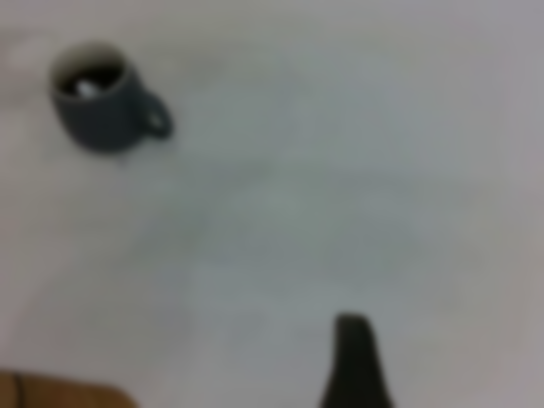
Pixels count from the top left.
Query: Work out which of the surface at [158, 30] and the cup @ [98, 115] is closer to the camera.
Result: cup @ [98, 115]
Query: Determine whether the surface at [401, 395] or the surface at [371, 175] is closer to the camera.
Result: surface at [401, 395]
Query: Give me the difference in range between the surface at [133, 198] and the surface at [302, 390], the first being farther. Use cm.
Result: 9.6
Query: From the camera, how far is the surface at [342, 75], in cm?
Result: 62.5
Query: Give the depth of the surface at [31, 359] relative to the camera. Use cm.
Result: 45.4
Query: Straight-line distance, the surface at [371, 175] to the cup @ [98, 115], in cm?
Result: 28.6
